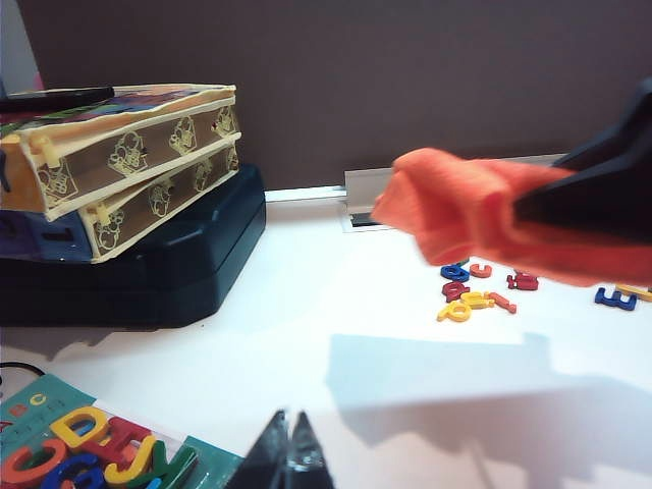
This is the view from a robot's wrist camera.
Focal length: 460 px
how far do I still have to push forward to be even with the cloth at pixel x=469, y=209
0.144 meters
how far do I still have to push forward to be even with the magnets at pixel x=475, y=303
0.296 meters
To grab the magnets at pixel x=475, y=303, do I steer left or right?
right
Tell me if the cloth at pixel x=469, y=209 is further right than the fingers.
yes
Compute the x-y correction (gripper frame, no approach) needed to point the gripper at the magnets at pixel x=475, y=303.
0.140 meters to the right; 0.182 meters down
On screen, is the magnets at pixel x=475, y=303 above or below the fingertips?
above
